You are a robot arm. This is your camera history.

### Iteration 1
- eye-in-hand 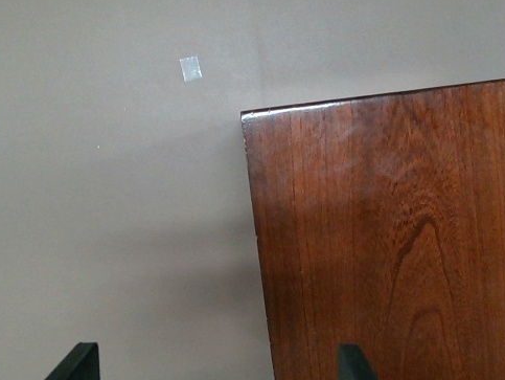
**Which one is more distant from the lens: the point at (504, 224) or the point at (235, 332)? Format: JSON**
{"estimate": "point at (235, 332)"}

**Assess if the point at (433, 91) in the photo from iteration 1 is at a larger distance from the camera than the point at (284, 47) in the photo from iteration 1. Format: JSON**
{"estimate": false}


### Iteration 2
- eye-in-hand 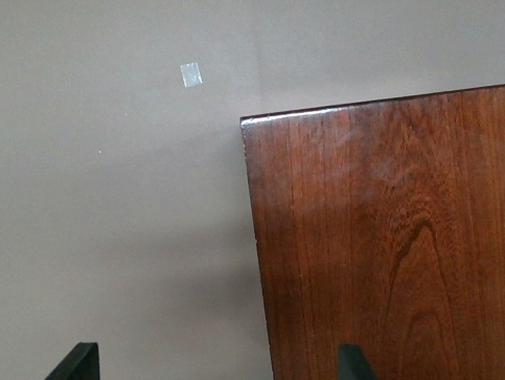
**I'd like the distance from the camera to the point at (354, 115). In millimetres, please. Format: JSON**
{"estimate_mm": 362}

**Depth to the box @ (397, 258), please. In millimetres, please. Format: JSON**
{"estimate_mm": 380}

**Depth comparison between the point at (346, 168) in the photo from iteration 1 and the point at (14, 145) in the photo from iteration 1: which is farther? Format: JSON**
{"estimate": "point at (14, 145) in the photo from iteration 1"}

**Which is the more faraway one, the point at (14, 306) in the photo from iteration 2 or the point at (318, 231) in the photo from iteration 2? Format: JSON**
{"estimate": "point at (14, 306) in the photo from iteration 2"}

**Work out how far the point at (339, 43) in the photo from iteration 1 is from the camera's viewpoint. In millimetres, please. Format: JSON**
{"estimate_mm": 552}

